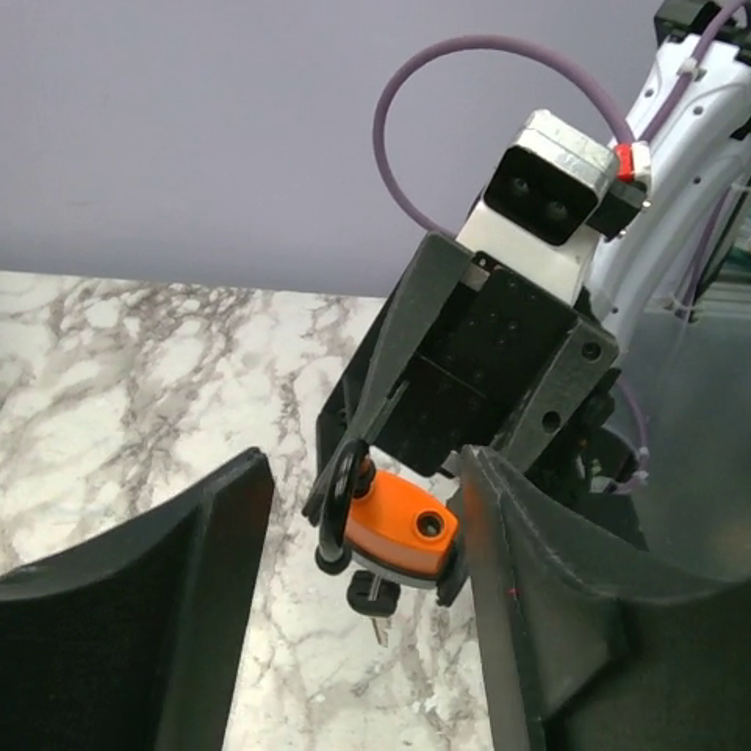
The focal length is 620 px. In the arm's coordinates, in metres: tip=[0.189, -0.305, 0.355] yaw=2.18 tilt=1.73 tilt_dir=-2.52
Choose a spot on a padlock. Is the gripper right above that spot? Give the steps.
Padlock: pixel (401, 532)
Where the gripper would land: (359, 518)
Gap right in the picture ≈ 0.014 m
Gap up in the picture ≈ 0.013 m, after correcting for the viewing angle (in raw pixels, the point is below the landing spot)
Picture right, in the arm's axes = (cos(yaw), sin(yaw)) = (cos(2.18), sin(2.18)) = (-0.572, 0.820)
Picture up, in the arm's axes = (-sin(yaw), cos(yaw)) = (-0.820, -0.572)
Move = gap right * picture right + gap up * picture up = 0.014 * (-0.572, 0.820) + 0.013 * (-0.820, -0.572) = (-0.019, 0.004) m
New position = tip + move = (0.189, -0.305) + (-0.019, 0.004) = (0.170, -0.301) m
Length of the move = sqrt((-0.019)^2 + 0.004^2) = 0.019 m
Lined up (within 0.02 m)? 0.019 < 0.02, so yes
